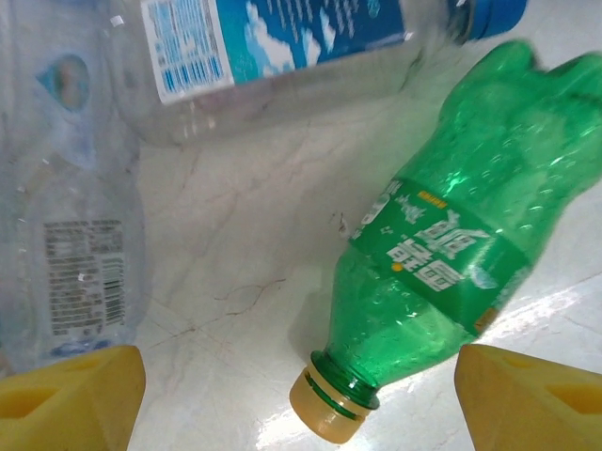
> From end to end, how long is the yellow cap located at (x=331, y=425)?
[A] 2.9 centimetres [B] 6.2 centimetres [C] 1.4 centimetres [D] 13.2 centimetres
[A]
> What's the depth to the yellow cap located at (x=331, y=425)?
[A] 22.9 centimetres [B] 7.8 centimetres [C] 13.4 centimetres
[C]
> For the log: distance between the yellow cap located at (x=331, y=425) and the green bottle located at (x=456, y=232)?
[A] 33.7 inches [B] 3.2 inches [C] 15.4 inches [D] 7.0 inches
[B]
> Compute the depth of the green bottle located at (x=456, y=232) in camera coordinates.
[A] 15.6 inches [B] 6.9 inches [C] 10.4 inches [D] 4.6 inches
[D]
